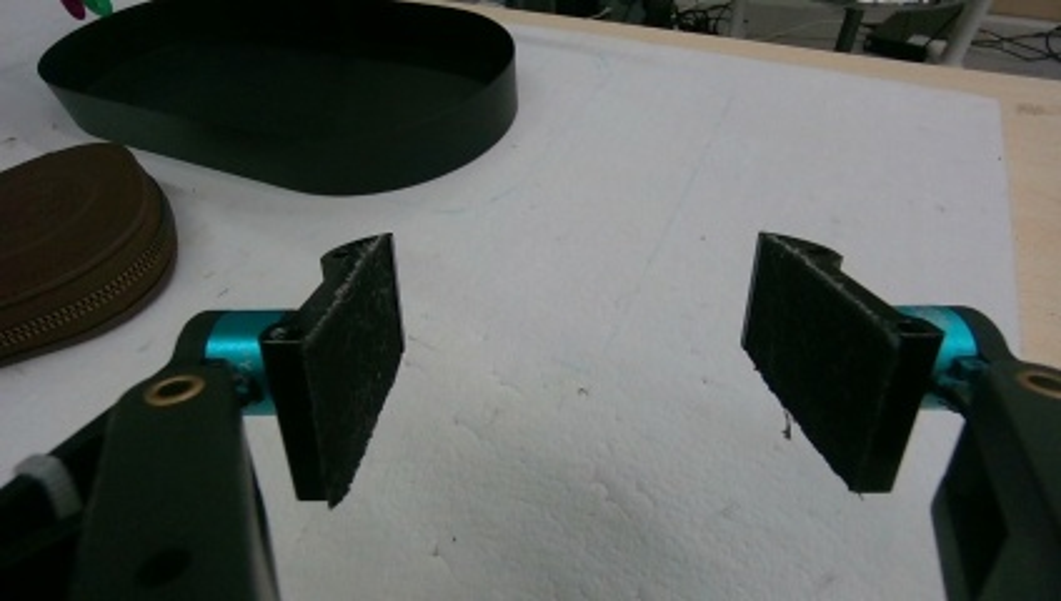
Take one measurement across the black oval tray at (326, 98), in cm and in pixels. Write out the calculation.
Actual size ≈ 25.0 cm
Edge pixels: (55, 94), (516, 101)
Size in the image = √((516 - 55)² + (101 - 94)²) = 461 px
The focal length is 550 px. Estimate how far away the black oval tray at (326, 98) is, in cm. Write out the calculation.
Distance from the camera = focal length · actual size / size in the image = 550 · 25.0 / 461 = 29.8 cm
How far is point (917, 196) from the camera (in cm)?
22.7
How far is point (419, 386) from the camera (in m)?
0.18
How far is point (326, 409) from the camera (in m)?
0.08
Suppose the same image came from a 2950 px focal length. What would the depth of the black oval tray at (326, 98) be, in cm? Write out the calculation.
Distance from the camera = focal length · actual size / size in the image = 2950 · 25.0 / 461 = 160.0 cm
